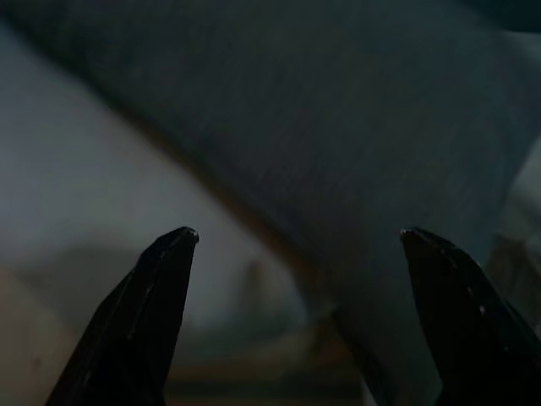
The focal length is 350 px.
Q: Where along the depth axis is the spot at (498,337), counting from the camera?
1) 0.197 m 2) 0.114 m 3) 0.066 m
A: 3
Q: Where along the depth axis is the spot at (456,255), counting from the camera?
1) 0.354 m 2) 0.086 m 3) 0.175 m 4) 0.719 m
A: 2
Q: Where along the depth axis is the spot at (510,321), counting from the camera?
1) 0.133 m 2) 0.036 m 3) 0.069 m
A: 3
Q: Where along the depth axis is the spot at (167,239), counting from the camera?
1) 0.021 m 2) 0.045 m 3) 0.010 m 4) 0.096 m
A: 4
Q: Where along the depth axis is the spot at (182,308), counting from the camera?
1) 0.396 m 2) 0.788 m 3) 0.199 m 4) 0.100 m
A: 4
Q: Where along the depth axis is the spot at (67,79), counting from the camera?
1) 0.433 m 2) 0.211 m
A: 2
